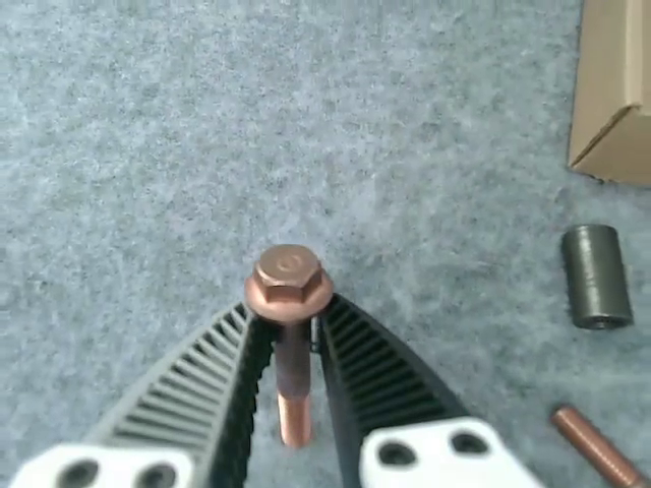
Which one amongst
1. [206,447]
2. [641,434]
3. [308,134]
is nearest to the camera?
[206,447]

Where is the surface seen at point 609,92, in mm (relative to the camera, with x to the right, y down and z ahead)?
(101, -55, 163)

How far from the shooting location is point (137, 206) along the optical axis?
0.19m

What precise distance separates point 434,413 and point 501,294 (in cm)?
10.1

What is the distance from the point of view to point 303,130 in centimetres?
20.4

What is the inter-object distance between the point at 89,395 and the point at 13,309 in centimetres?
4.8

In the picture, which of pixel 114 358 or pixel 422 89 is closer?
pixel 114 358

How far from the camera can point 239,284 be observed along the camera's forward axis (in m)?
0.18

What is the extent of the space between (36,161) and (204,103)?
0.08m

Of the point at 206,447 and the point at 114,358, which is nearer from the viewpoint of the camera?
the point at 206,447

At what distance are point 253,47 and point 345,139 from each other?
7.0 centimetres

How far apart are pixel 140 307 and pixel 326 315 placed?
0.314 ft

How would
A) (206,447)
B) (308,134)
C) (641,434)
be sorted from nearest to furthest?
(206,447) < (641,434) < (308,134)

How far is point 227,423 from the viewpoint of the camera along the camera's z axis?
0.08 metres

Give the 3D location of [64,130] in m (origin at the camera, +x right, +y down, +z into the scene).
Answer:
(-0.118, -0.053, 0.209)

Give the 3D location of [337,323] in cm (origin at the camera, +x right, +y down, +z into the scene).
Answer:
(0.3, 1.8, 10.9)

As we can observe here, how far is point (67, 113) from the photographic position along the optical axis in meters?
0.21

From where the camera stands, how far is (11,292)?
0.590 feet

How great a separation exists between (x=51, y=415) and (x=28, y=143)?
0.12 metres

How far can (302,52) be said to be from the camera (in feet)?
0.73

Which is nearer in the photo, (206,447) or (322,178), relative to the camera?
(206,447)

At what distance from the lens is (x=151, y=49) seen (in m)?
0.23

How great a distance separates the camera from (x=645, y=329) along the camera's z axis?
0.17m
